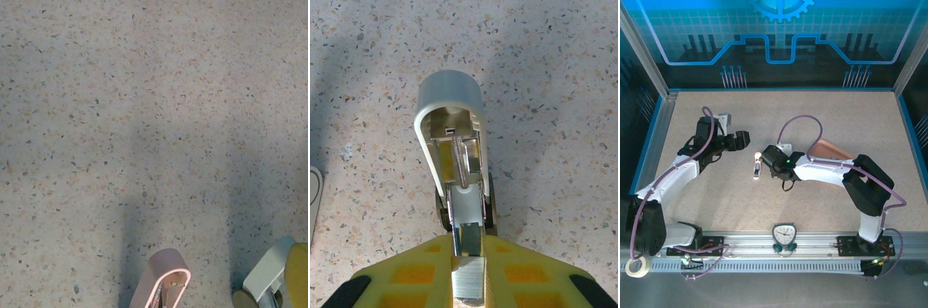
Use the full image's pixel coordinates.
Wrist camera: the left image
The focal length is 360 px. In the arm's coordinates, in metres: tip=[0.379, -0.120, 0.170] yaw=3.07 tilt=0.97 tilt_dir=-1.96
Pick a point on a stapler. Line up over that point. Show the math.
Stapler: pixel (163, 286)
Spot straight below the gripper: (29, 279)
Offset right in the picture ≈ 0.066 m
Offset up in the picture ≈ -0.004 m
Picture right, in the arm's axes = (cos(yaw), sin(yaw)) = (cos(3.07), sin(3.07)) = (-0.997, 0.072)
Picture up, in the arm's axes = (-sin(yaw), cos(yaw)) = (-0.072, -0.997)
Move = offset right × picture right + offset up × picture up = 0.066 × (-0.997, 0.072) + (-0.004) × (-0.072, -0.997) = (-0.066, 0.009) m
New position = tip + move = (0.379, -0.120) + (-0.066, 0.009) = (0.313, -0.111) m
Length of the move = √((-0.066)² + 0.009²) = 0.067 m
Already lined up (within 0.02 m)? 0.067 ≥ 0.02, so no
